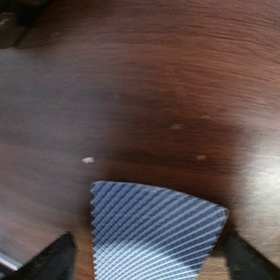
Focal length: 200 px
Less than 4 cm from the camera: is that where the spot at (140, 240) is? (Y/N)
N
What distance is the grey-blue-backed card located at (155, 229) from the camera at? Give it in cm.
The depth is 8.6 cm.
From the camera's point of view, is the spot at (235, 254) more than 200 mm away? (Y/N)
N
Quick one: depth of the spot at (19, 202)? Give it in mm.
I'd say 110 mm.
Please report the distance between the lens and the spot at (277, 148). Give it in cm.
The spot at (277, 148) sits about 6.9 cm away.
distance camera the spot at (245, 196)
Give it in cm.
The spot at (245, 196) sits about 7.8 cm away.
